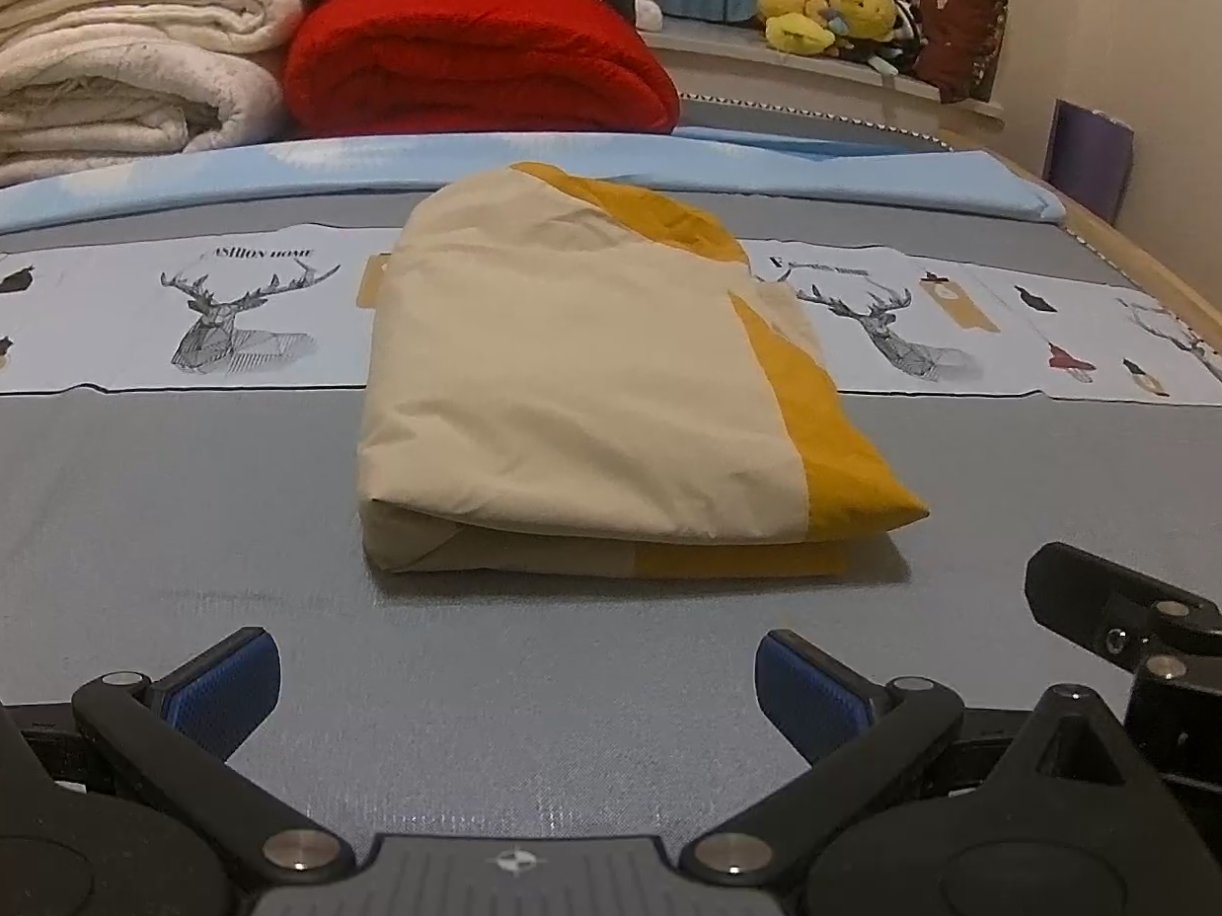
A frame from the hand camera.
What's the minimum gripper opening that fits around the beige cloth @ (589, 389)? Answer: About 28.2 cm.
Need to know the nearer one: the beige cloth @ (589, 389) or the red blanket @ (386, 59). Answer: The beige cloth.
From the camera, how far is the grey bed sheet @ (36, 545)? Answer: About 38.0 cm.
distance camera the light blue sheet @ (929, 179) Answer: About 103.0 cm.
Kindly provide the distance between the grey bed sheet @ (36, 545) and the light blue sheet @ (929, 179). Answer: About 128.6 cm.
